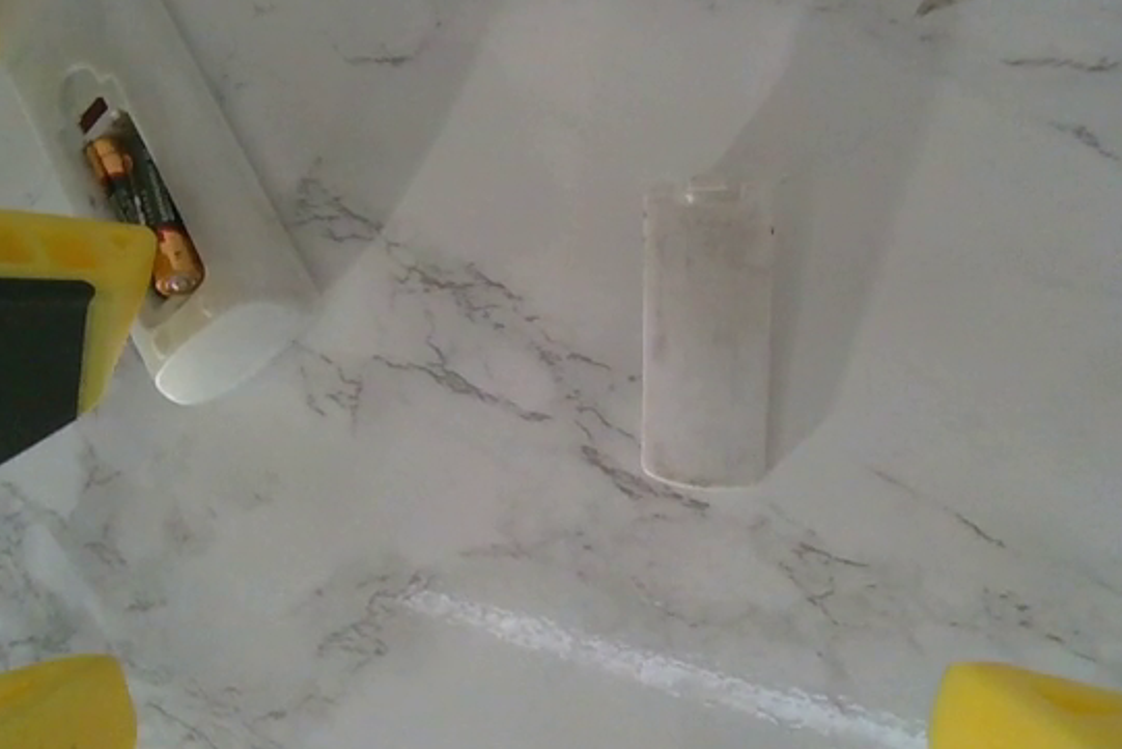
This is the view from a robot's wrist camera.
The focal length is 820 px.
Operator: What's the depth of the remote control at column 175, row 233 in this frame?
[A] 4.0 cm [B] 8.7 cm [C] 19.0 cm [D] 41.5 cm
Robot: [C] 19.0 cm
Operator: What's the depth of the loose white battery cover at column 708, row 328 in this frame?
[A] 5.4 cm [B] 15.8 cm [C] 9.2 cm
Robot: [B] 15.8 cm
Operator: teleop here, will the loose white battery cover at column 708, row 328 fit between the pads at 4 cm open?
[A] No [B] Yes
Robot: [B] Yes
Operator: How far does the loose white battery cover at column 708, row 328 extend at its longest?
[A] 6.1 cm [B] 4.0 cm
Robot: [A] 6.1 cm
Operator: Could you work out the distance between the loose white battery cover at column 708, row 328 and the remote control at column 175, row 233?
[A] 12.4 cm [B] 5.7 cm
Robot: [A] 12.4 cm
